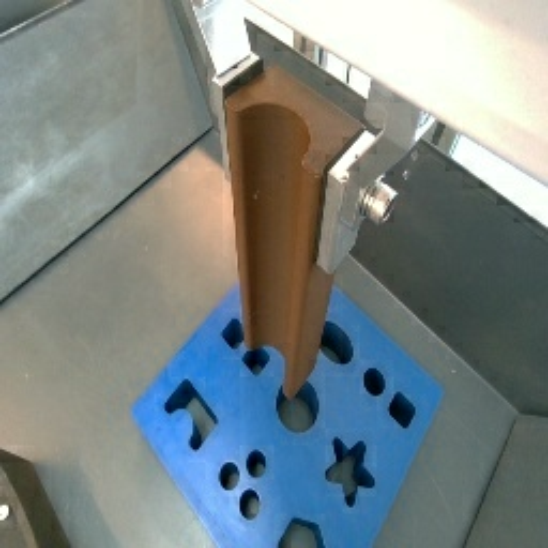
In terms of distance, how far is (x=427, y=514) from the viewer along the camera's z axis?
1.108ft

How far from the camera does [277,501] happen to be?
298mm

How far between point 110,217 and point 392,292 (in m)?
0.41

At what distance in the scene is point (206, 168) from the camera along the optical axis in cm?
54.0

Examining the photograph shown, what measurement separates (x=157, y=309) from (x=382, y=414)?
286 mm

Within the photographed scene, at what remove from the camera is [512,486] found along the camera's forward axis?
0.32m

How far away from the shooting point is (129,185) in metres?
0.51

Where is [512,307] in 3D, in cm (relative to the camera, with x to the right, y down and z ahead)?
(24.7, 2.5, 33.4)

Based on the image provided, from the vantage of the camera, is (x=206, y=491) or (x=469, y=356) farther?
(x=469, y=356)

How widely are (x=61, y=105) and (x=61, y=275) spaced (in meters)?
0.18

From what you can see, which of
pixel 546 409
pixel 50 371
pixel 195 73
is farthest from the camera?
pixel 195 73

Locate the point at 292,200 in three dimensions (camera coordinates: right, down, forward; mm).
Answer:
(10, -23, 141)

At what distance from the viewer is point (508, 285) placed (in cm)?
32.7

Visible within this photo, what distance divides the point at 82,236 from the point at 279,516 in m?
0.40

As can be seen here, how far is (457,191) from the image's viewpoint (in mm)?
322

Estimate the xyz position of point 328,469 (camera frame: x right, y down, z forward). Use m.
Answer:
(0.057, 0.139, 0.313)

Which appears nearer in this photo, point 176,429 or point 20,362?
point 176,429

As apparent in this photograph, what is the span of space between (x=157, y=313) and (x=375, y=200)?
0.37m

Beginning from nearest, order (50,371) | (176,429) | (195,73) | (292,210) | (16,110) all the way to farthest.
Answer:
(292,210), (176,429), (50,371), (16,110), (195,73)

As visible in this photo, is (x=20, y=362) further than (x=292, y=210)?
Yes

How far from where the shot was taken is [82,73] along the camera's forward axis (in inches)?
18.79

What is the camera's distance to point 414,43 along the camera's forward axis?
2.89 inches

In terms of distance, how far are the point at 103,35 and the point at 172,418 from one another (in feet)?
1.41
